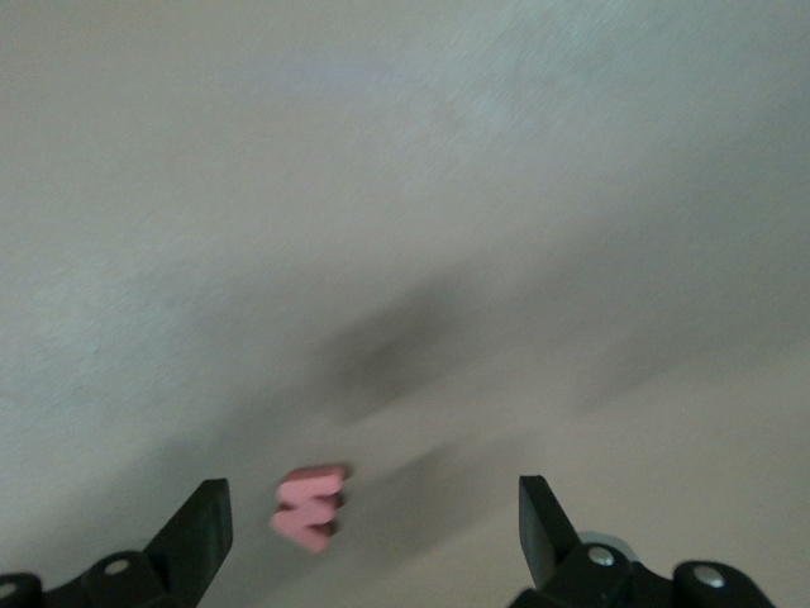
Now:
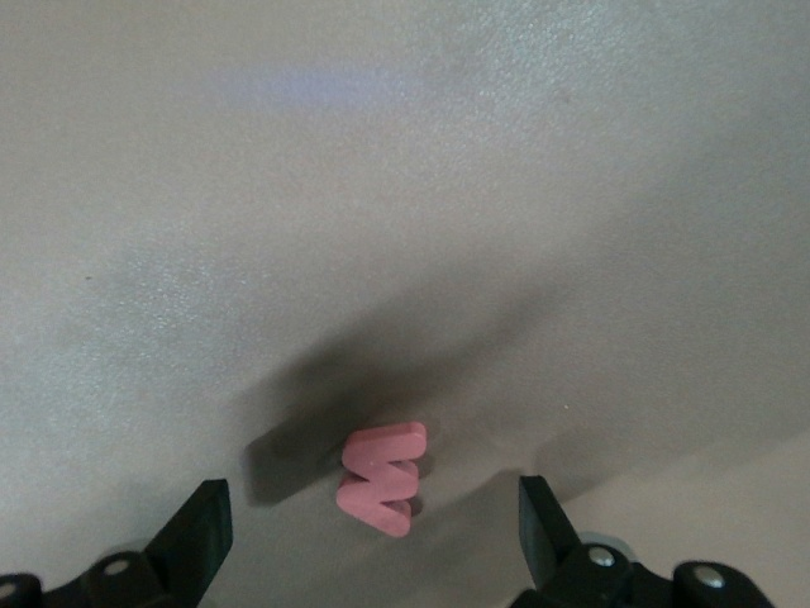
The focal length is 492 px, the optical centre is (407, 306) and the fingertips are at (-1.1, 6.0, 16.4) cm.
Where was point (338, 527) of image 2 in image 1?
[270, 545]
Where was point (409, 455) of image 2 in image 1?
[327, 492]
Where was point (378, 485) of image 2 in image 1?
[304, 513]
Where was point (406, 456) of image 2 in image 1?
[325, 493]
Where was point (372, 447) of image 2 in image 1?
[301, 485]
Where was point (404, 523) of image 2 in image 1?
[321, 541]
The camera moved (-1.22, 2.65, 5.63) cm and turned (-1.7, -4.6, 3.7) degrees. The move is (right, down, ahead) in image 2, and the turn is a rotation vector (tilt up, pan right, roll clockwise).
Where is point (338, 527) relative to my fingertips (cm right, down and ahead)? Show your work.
In image 1: (270, 545)
Lens distortion: small
Corrected for the turn = (270, 545) rotated by (1.7, 4.6, -3.7) degrees = (328, 530)
Shift in x = 328 - 338 = -10 px
Pixels from centre = 328 - 407 = -79 px
Depth = (focal length * move right - pixels from centre * move ahead) / shift = (492 * (-1.22) - (-79) * 5.63) / (-10) = (-600.24 - (-444.77)) / (-10) = -155.47 / (-10) = 15.5 cm
Right of the camera = (x - centre x) * depth / focal length = (338 - 407) * 15.5 / 492 = -2.2 cm
Down from the camera = (y - centre y) * depth / focal length = (527 - 306) * 15.5 / 492 = 7.0 cm
From the fingertips = (right, down, depth) - fingertips = (-2.2, 7.0, 15.5) - (-1.1, 6.0, 16.4) = (-1.1, 1.0, -0.9) cm
Between the fingers? yes
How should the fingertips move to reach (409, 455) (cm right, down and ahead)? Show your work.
In image 1: (327, 492)
Lens distortion: small
Corrected for the turn = (327, 492) rotated by (1.7, 4.6, -3.7) degrees = (379, 477)
Shift in x = 379 - 409 = -30 px
Pixels from centre = 379 - 407 = -28 px
Depth = (focal length * move right - pixels from centre * move ahead) / shift = (492 * (-1.22) - (-28) * 5.63) / (-30) = (-600.24 - (-157.64)) / (-30) = -442.6 / (-30) = 14.8 cm
Right of the camera = (x - centre x) * depth / focal length = (409 - 407) * 14.8 / 492 = 0.1 cm
Down from the camera = (y - centre y) * depth / focal length = (455 - 306) * 14.8 / 492 = 4.5 cm
From the fingertips = (right, down, depth) - fingertips = (0.1, 4.5, 14.8) - (-1.1, 6.0, 16.4) = (1.2, -1.5, -1.6) cm
Between the fingers? maybe
